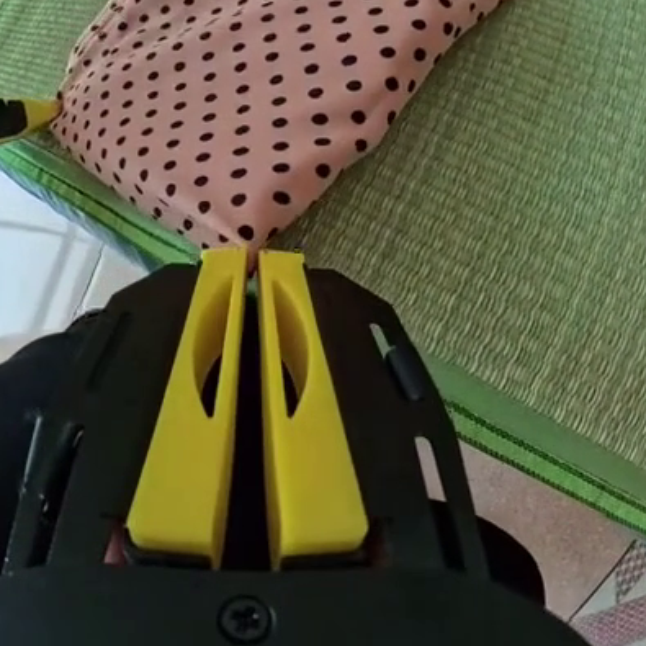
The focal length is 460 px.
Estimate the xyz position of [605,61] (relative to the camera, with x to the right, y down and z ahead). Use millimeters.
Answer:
(170, -142, 216)

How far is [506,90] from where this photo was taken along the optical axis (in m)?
0.23

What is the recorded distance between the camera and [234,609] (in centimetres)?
5.1

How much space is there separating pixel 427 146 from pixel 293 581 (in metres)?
0.24

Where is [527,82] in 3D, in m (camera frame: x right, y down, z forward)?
(0.120, -0.130, 0.228)

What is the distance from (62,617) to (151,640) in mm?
11

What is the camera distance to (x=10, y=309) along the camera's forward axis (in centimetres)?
123.6

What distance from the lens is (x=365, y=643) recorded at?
0.05 metres

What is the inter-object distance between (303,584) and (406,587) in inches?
0.52

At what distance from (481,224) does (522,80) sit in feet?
0.29

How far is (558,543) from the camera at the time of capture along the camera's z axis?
29.55 inches

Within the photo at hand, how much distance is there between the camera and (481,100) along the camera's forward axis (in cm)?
23.5

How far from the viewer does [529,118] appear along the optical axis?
9.05 inches

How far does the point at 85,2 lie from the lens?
0.33 meters

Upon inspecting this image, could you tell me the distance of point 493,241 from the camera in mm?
234

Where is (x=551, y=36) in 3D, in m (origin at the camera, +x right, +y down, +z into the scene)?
(0.140, -0.159, 0.221)
